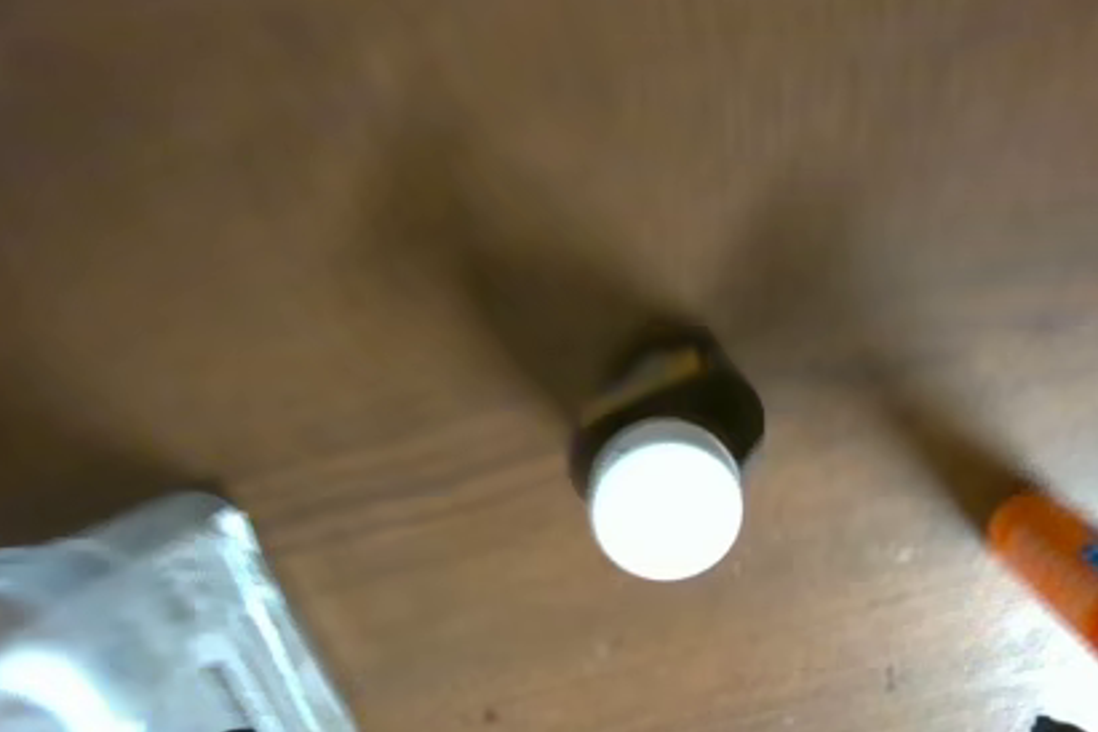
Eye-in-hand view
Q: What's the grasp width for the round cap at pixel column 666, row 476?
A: 1.2 in.
